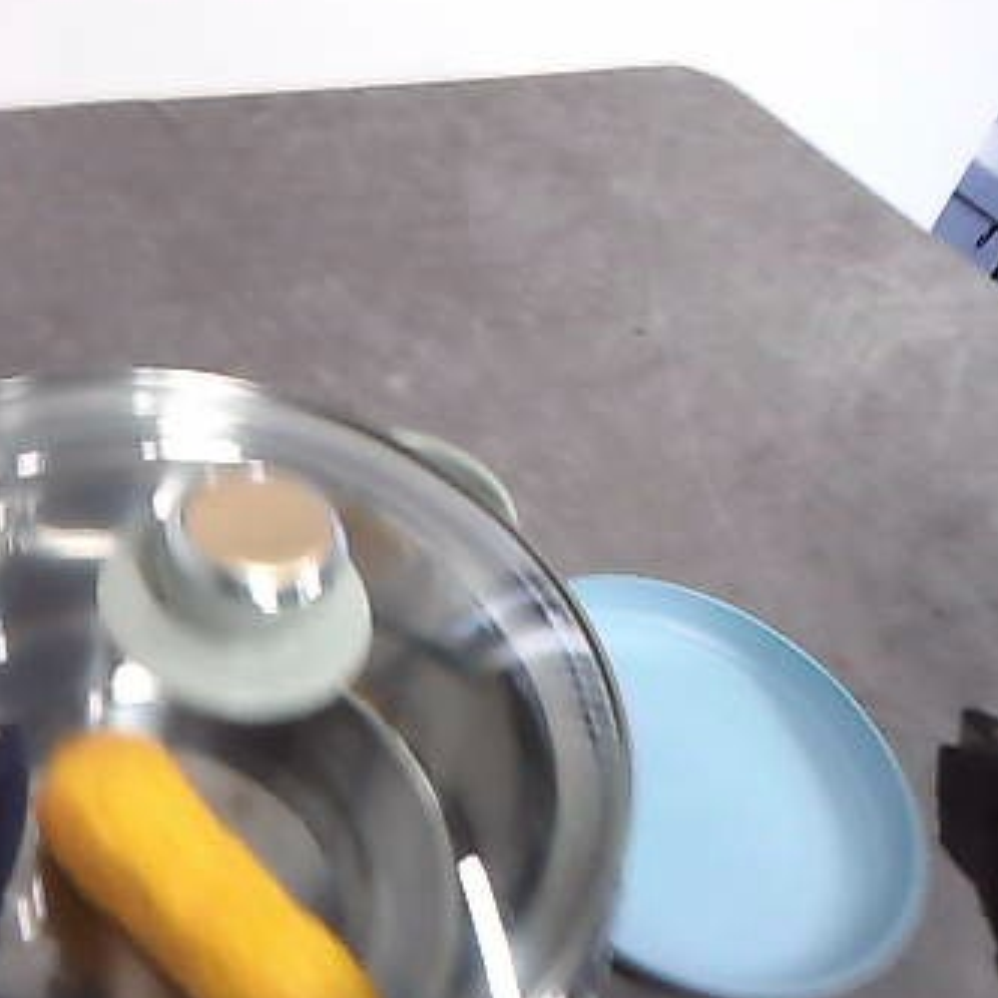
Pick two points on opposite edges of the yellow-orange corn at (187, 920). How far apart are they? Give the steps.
True size ≈ 4.2 cm
Edges: (145, 960), (258, 857)
Size in the image = √((258 − 145)² + (960 − 857)²) = 153 px
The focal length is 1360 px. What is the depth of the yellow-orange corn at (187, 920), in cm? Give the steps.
Depth = focal length × true size / size in the image = 1360 × 4.2 / 153 = 37.3 cm
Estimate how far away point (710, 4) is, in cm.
115.1
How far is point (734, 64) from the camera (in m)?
1.232
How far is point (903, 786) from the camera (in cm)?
58.2
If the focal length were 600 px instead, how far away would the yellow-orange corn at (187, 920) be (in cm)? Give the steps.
Depth = focal length × true size / size in the image = 600 × 4.2 / 153 = 16.5 cm
